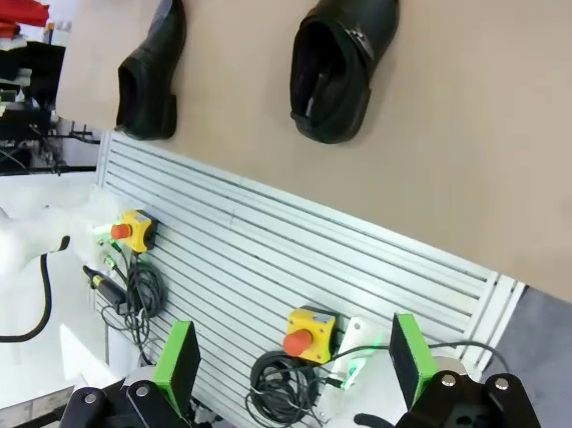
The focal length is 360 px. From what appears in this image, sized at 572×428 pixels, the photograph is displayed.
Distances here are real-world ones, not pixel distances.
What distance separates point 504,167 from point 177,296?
73.6 cm

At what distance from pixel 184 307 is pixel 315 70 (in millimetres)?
634

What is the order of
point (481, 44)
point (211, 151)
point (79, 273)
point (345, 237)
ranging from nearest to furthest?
point (481, 44)
point (211, 151)
point (345, 237)
point (79, 273)

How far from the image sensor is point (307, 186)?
0.478 meters

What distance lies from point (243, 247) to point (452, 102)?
47.5 cm

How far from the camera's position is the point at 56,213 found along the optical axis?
757mm

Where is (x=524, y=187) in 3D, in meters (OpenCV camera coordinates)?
(0.261, -0.030, 0.340)

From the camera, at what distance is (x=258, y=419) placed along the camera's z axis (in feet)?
2.411

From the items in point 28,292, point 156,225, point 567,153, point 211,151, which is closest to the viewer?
point 567,153

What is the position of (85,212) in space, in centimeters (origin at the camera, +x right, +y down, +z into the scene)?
(-49.9, -0.6, 81.7)

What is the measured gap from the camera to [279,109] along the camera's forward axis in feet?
1.594

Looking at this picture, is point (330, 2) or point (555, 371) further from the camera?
point (555, 371)

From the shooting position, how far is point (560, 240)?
323 millimetres

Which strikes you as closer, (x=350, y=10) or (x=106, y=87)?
(x=350, y=10)

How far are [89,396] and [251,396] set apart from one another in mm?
687

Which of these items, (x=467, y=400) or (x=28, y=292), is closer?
(x=467, y=400)

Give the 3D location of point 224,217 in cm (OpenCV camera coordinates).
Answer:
(-12.3, 0.7, 73.1)

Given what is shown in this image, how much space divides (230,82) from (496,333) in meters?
0.564

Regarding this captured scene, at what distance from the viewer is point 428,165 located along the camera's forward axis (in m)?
0.395

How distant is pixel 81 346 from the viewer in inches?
37.98

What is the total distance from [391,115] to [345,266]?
0.936ft

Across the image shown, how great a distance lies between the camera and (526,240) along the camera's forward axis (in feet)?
1.129

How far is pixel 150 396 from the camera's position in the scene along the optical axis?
89 mm
